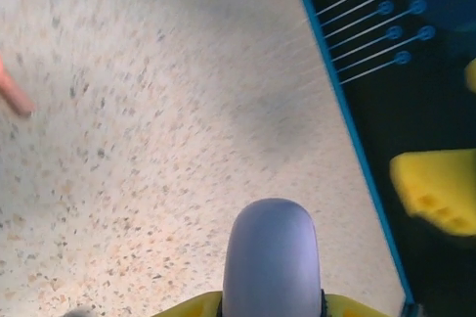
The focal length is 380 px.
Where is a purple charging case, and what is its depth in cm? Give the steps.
Pixel: (271, 260)
Edge pixels: (222, 305), (322, 305)
Size in the image = 322 - 222 = 100 px
True size: about 2.0 cm
Distance from the camera = focal length * true size / size in the image = 380 * 2.0 / 100 = 7.6 cm
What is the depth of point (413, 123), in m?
0.545
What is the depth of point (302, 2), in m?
0.542
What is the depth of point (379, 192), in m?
0.588
